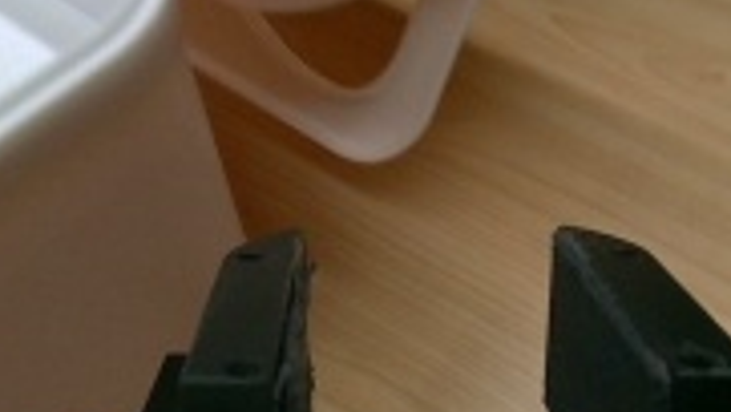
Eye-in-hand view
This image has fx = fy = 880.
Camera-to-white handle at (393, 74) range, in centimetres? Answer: 23.3 cm
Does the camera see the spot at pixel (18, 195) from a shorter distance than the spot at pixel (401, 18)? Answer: yes
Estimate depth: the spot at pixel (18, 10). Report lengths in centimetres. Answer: 19.1 cm
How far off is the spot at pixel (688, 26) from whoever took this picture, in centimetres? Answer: 31.8 cm
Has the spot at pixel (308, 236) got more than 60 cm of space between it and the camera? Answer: no
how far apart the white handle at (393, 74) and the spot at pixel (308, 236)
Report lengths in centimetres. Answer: 6.6 cm
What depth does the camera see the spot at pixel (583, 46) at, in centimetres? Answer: 31.8 cm
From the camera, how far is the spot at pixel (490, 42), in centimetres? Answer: 32.4 cm
